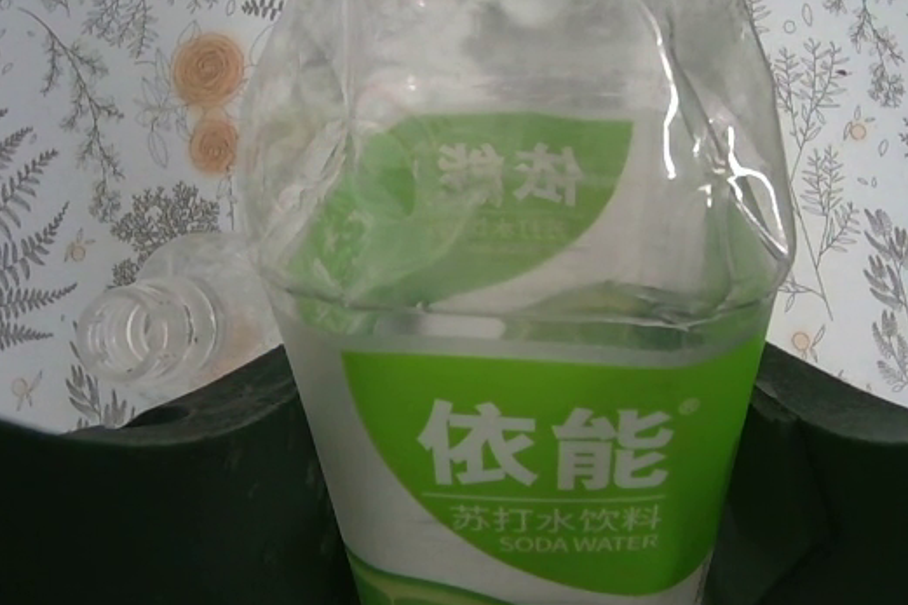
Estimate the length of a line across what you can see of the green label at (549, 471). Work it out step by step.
Physical size ≈ 3.9 cm
Edge pixels: (396, 477), (729, 466)
Size in pixels = √((729 - 396)² + (477 - 466)²) = 333 px
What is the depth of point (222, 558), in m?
0.063
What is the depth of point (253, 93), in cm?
35.5
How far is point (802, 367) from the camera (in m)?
0.094
